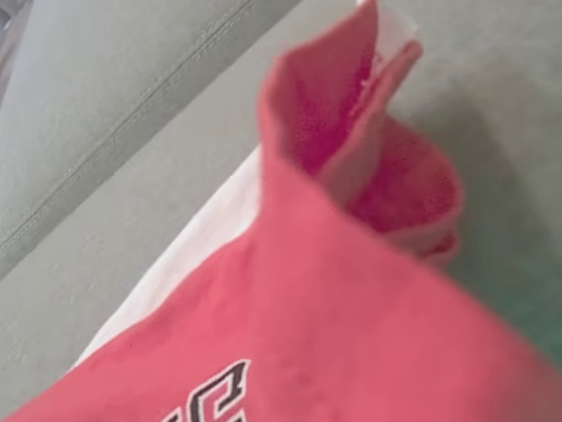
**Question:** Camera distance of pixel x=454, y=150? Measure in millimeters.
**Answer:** Pixel x=454, y=150 sits about 142 millimeters away.

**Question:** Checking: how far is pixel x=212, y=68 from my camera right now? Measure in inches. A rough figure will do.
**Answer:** Approximately 18 inches.

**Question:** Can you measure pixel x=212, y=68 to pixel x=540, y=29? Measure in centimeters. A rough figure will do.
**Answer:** About 33 centimeters apart.

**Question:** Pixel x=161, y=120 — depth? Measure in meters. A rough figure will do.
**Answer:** 0.47 meters, roughly.

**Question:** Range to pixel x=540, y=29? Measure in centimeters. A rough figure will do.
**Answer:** I'd estimate 15 centimeters.

